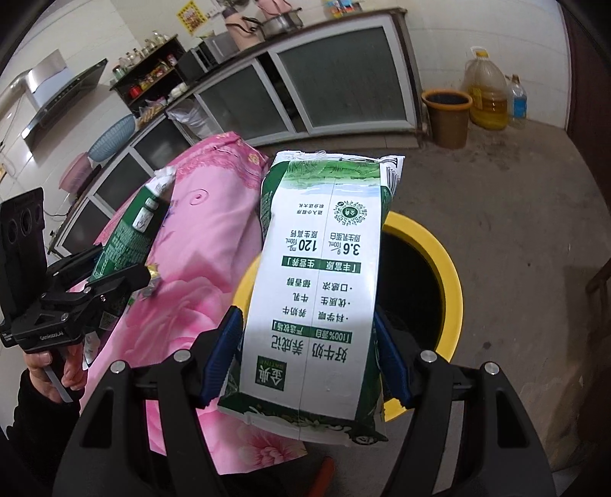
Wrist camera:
Query: How far does the point at (257, 193) lie from the point of view of this shot?
(A) 1.273m
(B) 0.295m
(C) 0.613m
(D) 2.644m
Result: C
Query: does the camera sit more than 0.6m from the brown bucket seen at (446, 115)
(A) Yes
(B) No
Result: A
Query: Which is nearer in depth, the point at (317, 270) or the point at (189, 288)?
(A) the point at (317, 270)
(B) the point at (189, 288)
Result: A
Query: i need the depth for the point at (164, 128)
(A) 0.430m
(B) 2.807m
(C) 0.803m
(D) 1.502m
Result: D
